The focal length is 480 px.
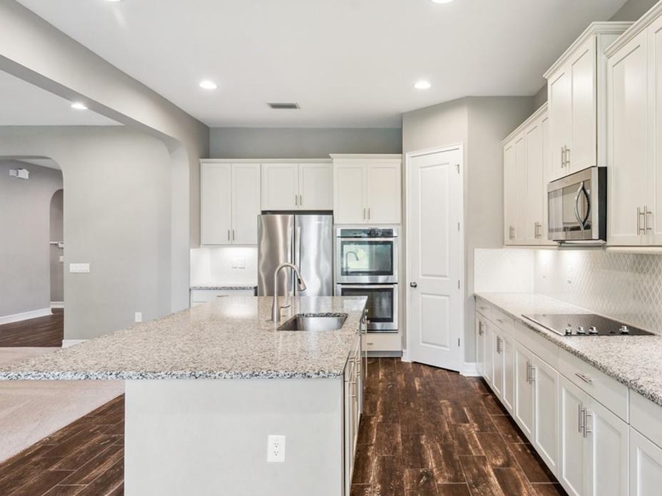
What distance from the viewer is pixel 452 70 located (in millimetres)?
3990

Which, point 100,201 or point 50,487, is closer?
point 50,487

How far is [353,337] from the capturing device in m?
2.56

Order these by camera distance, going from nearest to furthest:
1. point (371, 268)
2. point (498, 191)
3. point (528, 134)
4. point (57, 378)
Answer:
point (57, 378), point (528, 134), point (498, 191), point (371, 268)

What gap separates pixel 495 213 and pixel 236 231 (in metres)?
3.09

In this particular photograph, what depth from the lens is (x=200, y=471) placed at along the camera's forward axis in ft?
7.51

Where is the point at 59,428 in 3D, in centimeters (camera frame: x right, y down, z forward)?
(-195, 133, 384)

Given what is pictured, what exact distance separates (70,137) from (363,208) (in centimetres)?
378

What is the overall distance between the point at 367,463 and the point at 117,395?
8.84 feet

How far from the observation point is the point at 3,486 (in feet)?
9.79

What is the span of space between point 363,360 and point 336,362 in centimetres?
182

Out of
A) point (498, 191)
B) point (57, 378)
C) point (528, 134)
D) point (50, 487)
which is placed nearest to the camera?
point (57, 378)

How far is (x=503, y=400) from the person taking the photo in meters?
3.66

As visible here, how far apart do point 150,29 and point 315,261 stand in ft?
9.68

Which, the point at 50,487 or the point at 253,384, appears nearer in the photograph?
the point at 253,384

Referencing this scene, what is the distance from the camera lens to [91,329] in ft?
21.0

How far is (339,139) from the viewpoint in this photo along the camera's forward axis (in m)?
6.12

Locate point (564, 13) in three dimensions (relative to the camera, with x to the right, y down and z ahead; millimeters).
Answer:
(1500, -1502, 2910)

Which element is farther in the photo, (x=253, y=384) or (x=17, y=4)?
(x=17, y=4)

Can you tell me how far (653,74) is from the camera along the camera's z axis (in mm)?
1920

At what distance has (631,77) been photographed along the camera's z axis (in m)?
2.11

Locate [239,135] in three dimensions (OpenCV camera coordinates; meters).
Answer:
(-1.10, -1.43, 6.30)

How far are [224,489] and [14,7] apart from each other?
118 inches
